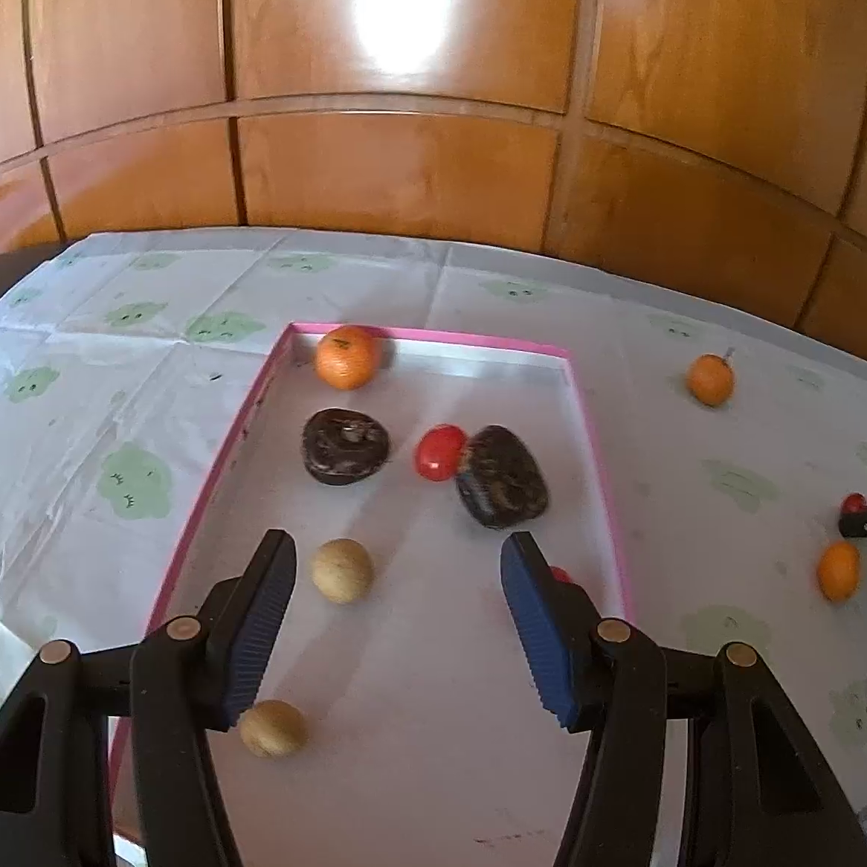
**Question:** Which way must the camera pan, left or right, for the pink-rimmed tray seen at 586,436 to leave the frame without ever passing the middle?
[1] left
[2] right
**Answer:** 1

**Question:** If the arm reached for the image centre instead of the pink-rimmed tray seen at 586,436, which way would it need to shift to reach the pink-rimmed tray seen at 586,436, left or right?
[1] right
[2] left
**Answer:** 1

